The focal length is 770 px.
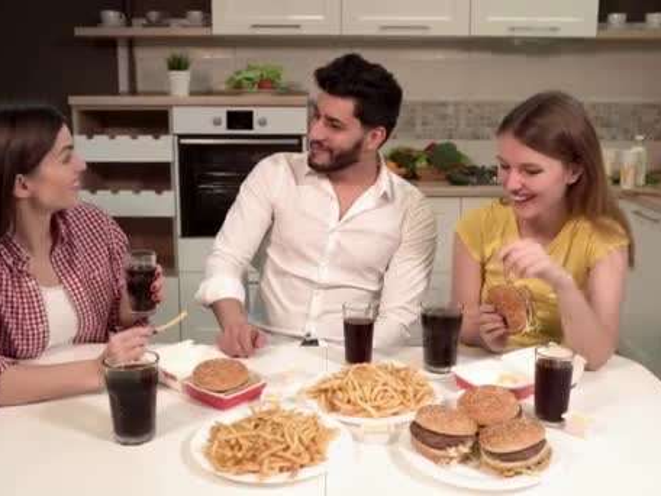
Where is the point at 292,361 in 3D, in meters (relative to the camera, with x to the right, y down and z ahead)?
(-0.08, 0.23, 1.55)

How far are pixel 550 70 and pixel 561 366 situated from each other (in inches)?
121

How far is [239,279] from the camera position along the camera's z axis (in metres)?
2.03

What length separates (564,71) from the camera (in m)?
3.99

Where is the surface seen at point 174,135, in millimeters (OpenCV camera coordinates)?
(-718, -518, 3516)

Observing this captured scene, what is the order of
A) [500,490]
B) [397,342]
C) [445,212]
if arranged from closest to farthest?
[500,490] < [397,342] < [445,212]

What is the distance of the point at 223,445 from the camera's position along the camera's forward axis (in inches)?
43.7

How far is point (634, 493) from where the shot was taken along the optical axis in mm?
1068

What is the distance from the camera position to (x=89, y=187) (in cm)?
371

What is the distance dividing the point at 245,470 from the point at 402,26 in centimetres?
285

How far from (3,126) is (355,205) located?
94 cm

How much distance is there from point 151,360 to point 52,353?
1.52ft

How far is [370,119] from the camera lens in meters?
2.10

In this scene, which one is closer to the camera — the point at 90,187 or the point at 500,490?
the point at 500,490

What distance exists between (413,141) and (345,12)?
0.85m

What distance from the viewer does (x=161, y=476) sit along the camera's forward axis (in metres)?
1.09

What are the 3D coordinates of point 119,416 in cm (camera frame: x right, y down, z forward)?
(-32, 26, 117)

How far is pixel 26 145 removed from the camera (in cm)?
157

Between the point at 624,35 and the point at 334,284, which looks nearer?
the point at 334,284

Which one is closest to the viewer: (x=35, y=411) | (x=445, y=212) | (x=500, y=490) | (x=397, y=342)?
(x=500, y=490)

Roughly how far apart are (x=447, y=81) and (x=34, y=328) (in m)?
2.94

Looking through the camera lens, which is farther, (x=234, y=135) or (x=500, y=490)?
(x=234, y=135)

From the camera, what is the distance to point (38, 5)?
3773 millimetres
